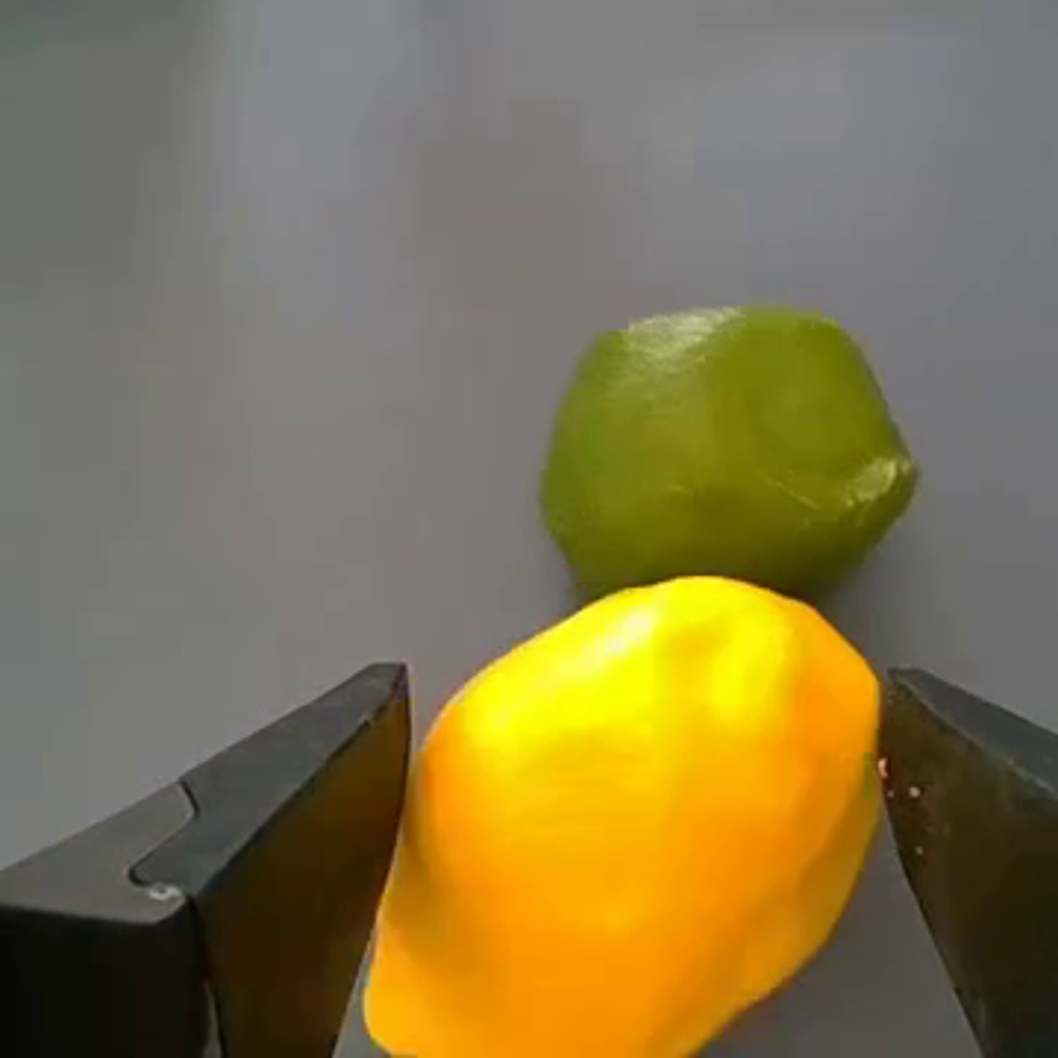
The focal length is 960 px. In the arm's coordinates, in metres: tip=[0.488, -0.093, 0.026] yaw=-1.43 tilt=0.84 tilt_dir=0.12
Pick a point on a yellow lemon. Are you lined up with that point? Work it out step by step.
Yellow lemon: pixel (630, 824)
Spot straight below the gripper: (654, 705)
Offset right in the picture ≈ -0.004 m
Offset up in the picture ≈ -0.017 m
Picture right, in the arm's axes = (cos(yaw), sin(yaw)) = (cos(-1.43), sin(-1.43)) = (0.140, -0.990)
Picture up, in the arm's axes = (-sin(yaw), cos(yaw)) = (0.990, 0.140)
Move = offset right · picture right + offset up · picture up = -0.004 · (0.140, -0.990) + (-0.017) · (0.990, 0.140) = (-0.017, 0.002) m
New position = tip + move = (0.488, -0.093) + (-0.017, 0.002) = (0.471, -0.091) m
Length of the move = √((-0.017)² + 0.002²) = 0.017 m
Lined up (within 0.02 m)? 0.017 < 0.02, so yes
